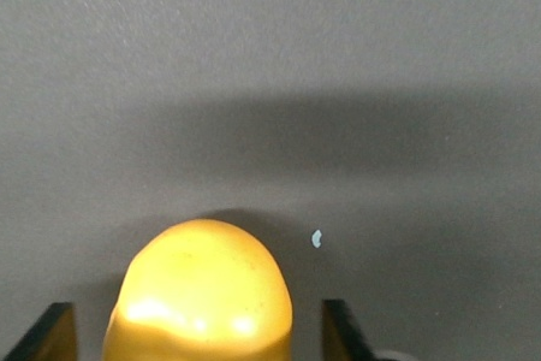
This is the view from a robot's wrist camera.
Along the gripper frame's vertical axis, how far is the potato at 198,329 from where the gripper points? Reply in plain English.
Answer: In the eye-in-hand camera, the up/down gap between the gripper's aim and the potato at 198,329 is 1.6 cm up.
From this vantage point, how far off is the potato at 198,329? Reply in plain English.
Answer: The distance between the camera and the potato at 198,329 comes out to 13.3 cm.
